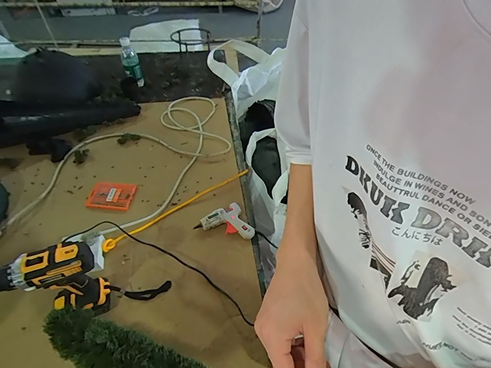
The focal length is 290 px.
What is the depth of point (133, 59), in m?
1.128
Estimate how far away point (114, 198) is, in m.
0.831
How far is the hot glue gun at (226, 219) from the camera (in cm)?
77.3
